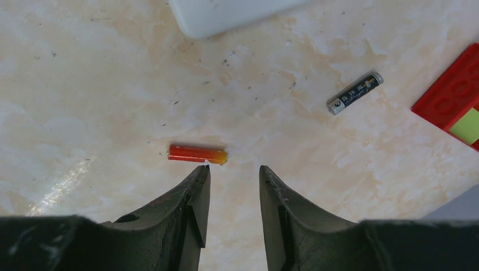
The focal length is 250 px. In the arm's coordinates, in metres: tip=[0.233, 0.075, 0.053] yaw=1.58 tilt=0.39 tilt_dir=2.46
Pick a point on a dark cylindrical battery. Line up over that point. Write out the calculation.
Dark cylindrical battery: at (355, 93)
Spot straight below the gripper: (220, 135)
Offset right in the image ≈ 0.100 m
Offset up in the image ≈ 0.028 m
Image right, in the arm's axes = (cos(yaw), sin(yaw)) = (cos(1.58), sin(1.58)) = (-0.009, 1.000)
Image up, in the arm's axes = (-sin(yaw), cos(yaw)) = (-1.000, -0.009)
Move = offset right × image right + offset up × image up = 0.100 × (-0.009, 1.000) + 0.028 × (-1.000, -0.009) = (-0.029, 0.100) m
New position = tip + move = (0.233, 0.075) + (-0.029, 0.100) = (0.204, 0.175) m
Distance to move = √((-0.029)² + 0.100²) = 0.104 m
Lined up to begin with (within 0.02 m)? 0.104 ≥ 0.02, so no
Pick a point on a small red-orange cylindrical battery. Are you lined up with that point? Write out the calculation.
Small red-orange cylindrical battery: at (198, 154)
Spot straight below the gripper: (220, 135)
Offset right in the image ≈ -0.017 m
Offset up in the image ≈ -0.012 m
Image right, in the arm's axes = (cos(yaw), sin(yaw)) = (cos(1.58), sin(1.58)) = (-0.009, 1.000)
Image up, in the arm's axes = (-sin(yaw), cos(yaw)) = (-1.000, -0.009)
Move = offset right × image right + offset up × image up = -0.017 × (-0.009, 1.000) + (-0.012) × (-1.000, -0.009) = (0.012, -0.017) m
New position = tip + move = (0.233, 0.075) + (0.012, -0.017) = (0.245, 0.058) m
Distance to move = √(0.012² + (-0.017)²) = 0.021 m
Lined up (within 0.02 m)? 0.021 ≥ 0.02, so no
